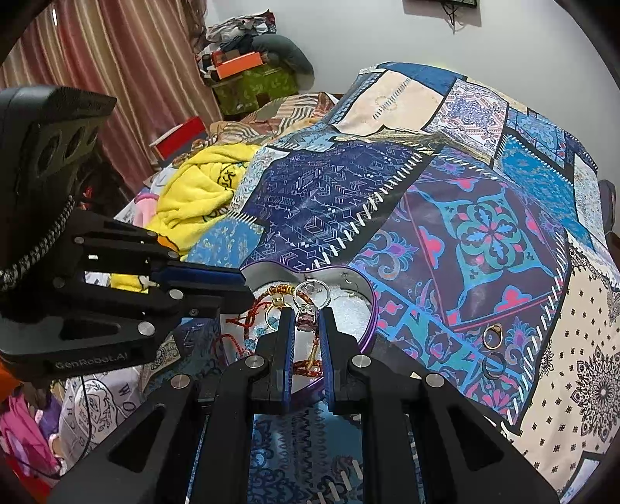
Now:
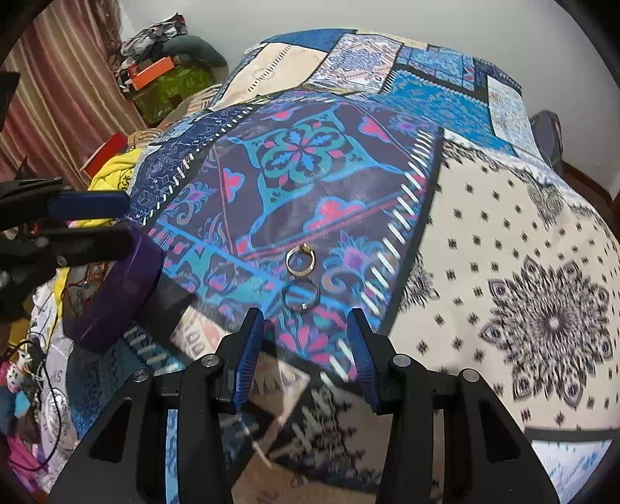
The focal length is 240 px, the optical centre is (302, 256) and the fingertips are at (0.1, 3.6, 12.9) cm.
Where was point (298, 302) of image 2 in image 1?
[493, 371]
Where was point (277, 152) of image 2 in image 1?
[471, 228]
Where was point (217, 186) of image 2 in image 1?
[418, 245]
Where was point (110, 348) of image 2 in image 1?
[302, 410]
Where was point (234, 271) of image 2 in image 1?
[448, 341]
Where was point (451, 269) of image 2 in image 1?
[562, 351]
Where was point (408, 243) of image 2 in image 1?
[547, 331]
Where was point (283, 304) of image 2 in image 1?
[482, 372]
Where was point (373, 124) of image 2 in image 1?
[532, 220]
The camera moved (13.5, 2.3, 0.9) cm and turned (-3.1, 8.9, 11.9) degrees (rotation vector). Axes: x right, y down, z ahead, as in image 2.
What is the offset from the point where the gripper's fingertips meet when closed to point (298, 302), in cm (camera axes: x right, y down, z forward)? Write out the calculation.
Same point in image 1: (493, 371)
Lens distortion: too large to triangulate
Estimated depth ≈ 13.4 cm
Right of the camera = (x − centre x) × depth ÷ focal length = (298 − 302) × 13.4 ÷ 240 = -0.2 cm
Down from the camera = (y − centre y) × depth ÷ focal length = (302 − 256) × 13.4 ÷ 240 = 2.6 cm
From the fingertips = (right, down, depth) − fingertips = (-0.2, 2.6, 13.4) − (0.1, 3.6, 12.9) = (-0.3, -1.0, 0.5) cm
Between the fingers? maybe
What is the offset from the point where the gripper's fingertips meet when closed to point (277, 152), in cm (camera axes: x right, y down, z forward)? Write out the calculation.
Same point in image 1: (471, 228)
Lens distortion: too large to triangulate
Estimated depth ≈ 18.6 cm
Right of the camera ≈ -2.0 cm
Down from the camera ≈ -8.6 cm
From the fingertips = (right, down, depth) − fingertips = (-2.0, -8.6, 18.6) − (0.1, 3.6, 12.9) = (-2.1, -12.2, 5.7) cm
Between the fingers? no
